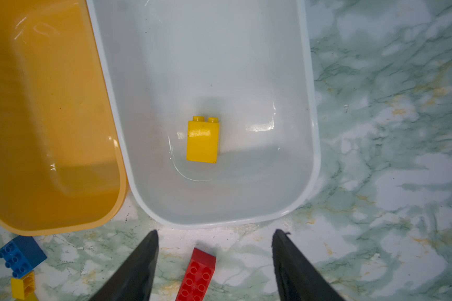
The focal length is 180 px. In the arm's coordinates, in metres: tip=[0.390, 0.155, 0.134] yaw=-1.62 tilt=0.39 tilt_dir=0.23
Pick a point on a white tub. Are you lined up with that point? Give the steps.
White tub: at (221, 55)
Spot straight below the gripper: (221, 175)
Gap right in the picture ≈ -0.001 m
Gap up in the picture ≈ 0.128 m
Picture right, in the arm's axes = (cos(yaw), sin(yaw)) = (cos(-1.62), sin(-1.62)) = (-0.049, -0.999)
Picture up, in the arm's axes = (-sin(yaw), cos(yaw)) = (0.999, -0.049)
Move = gap right * picture right + gap up * picture up = -0.001 * (-0.049, -0.999) + 0.128 * (0.999, -0.049) = (0.128, -0.005) m
Target = tip + move = (0.390, 0.155) + (0.128, -0.005) = (0.518, 0.150) m
Length of the move = sqrt(0.128^2 + (-0.005)^2) = 0.128 m
Lined up (within 0.02 m)? 0.128 >= 0.02, so no
